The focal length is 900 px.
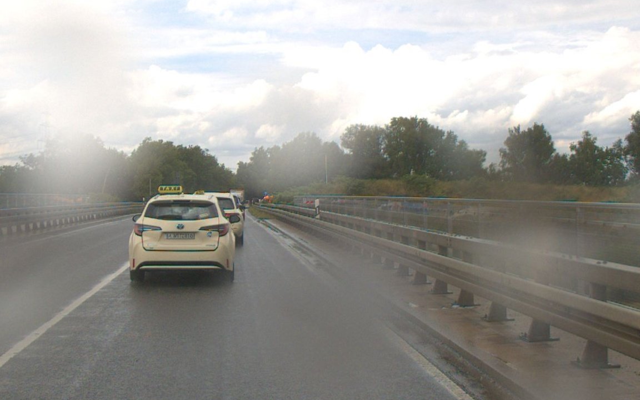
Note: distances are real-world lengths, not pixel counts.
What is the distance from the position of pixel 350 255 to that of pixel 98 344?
11785 mm

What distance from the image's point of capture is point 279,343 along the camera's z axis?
918 centimetres

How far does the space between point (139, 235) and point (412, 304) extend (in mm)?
4732

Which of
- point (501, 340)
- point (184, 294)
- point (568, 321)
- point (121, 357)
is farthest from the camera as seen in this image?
point (184, 294)

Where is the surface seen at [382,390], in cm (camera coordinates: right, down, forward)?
(49, 143, 715)

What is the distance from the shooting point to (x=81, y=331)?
9.56 meters

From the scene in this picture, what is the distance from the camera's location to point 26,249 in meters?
23.0

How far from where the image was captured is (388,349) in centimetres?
869

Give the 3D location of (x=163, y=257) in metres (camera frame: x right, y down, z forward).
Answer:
(-2.46, 0.86, 13.93)

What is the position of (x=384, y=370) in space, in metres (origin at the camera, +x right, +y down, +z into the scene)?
(0.55, 1.41, 7.83)

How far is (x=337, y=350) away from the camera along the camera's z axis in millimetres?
8625

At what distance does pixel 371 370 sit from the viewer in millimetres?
7759

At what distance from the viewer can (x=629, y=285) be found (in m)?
6.96

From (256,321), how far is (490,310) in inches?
111

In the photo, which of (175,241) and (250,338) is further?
(175,241)

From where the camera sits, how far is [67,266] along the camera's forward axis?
1789 cm

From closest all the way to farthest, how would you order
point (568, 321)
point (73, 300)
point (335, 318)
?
point (568, 321) → point (335, 318) → point (73, 300)

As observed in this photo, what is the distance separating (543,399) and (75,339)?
15.7 ft

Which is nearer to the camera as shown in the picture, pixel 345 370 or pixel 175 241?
pixel 345 370

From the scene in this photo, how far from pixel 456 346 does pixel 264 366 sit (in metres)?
2.07

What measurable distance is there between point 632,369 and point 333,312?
4.71 meters

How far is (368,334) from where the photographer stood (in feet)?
31.4

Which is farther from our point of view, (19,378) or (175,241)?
(175,241)
